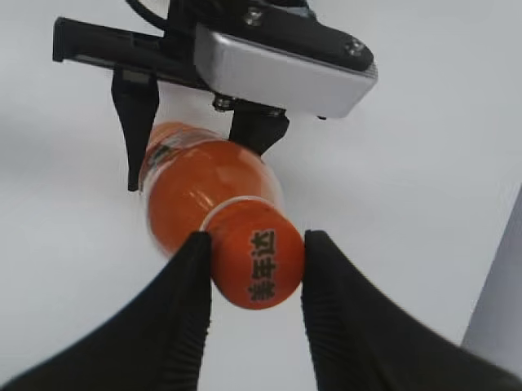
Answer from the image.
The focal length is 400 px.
For a student exercise: find the displacement, in the gripper frame, from the fingertips to the orange cap near (257, 261). Report lengths in m. Roughly is fine.

left 0.00 m, up 0.01 m, back 0.01 m

